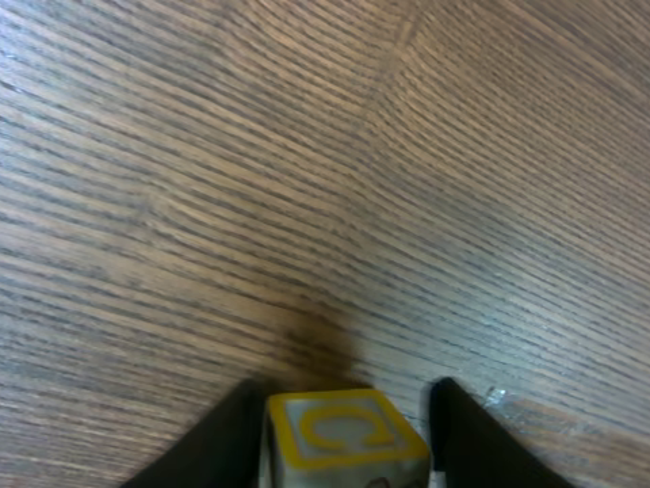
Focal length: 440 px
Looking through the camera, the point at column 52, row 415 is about 9.4 centimetres away.
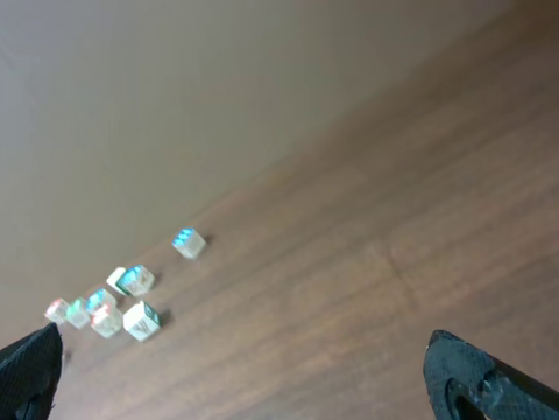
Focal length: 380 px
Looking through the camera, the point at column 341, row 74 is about 57.4 centimetres away.
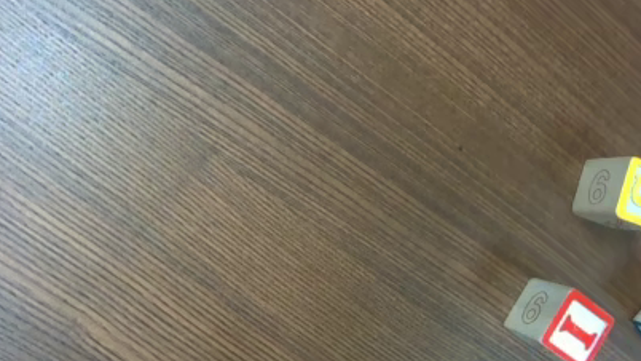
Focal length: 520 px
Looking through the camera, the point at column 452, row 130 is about 25.4 centimetres away.
